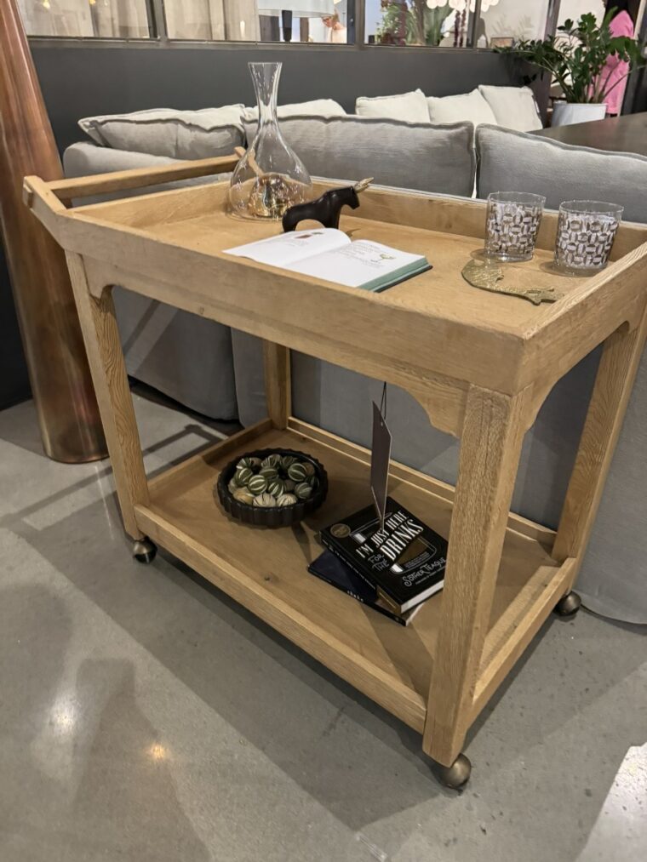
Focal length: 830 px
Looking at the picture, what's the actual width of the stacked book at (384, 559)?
Approximately 19.7 cm.
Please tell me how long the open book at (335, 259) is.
Approximately 31.2 cm.
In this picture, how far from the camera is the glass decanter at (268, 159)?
Approximately 161.8 cm.
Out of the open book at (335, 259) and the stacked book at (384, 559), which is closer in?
The open book.
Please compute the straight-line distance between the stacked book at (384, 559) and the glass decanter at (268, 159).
Approximately 80.1 cm.
